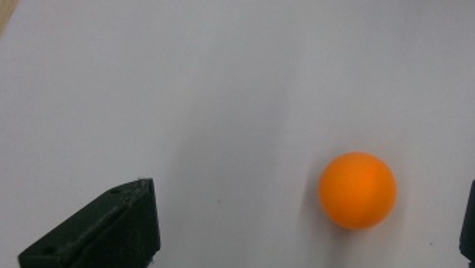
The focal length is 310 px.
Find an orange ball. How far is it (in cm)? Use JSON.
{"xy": [356, 192], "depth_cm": 14.9}
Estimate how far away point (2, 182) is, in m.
0.24
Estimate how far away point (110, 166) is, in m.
0.22
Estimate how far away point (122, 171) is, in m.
0.22
